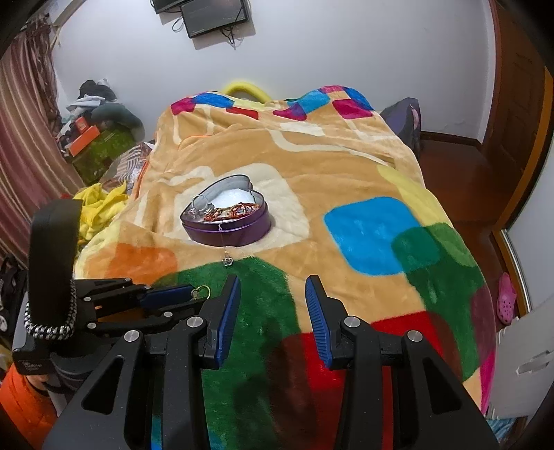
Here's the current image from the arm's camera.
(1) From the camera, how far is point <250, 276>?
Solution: Roughly 18.9 centimetres.
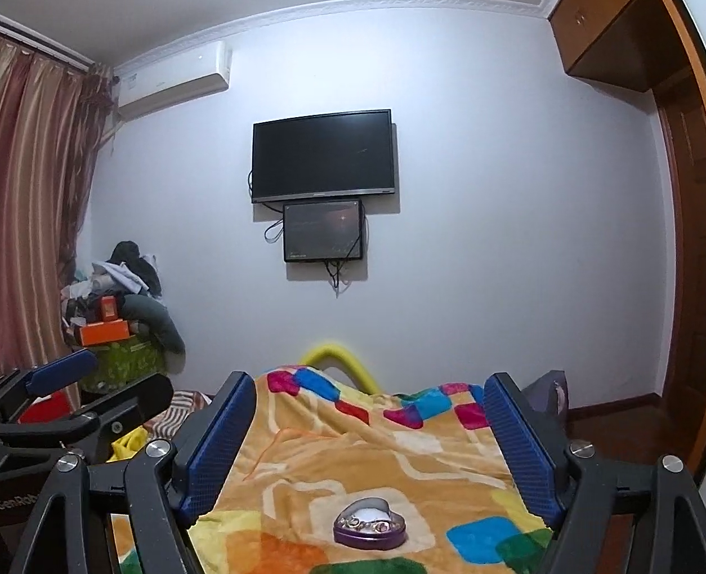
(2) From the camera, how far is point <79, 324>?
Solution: Roughly 141.3 centimetres.
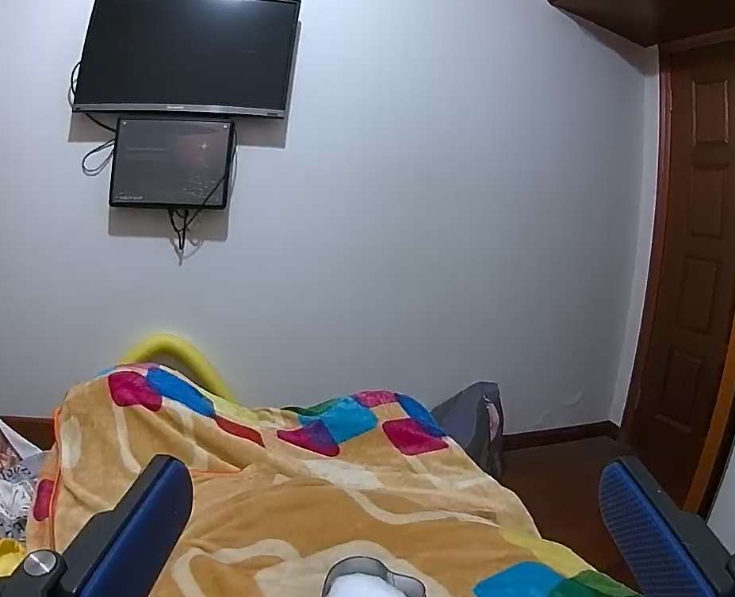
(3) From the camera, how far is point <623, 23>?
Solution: Roughly 177.6 centimetres.
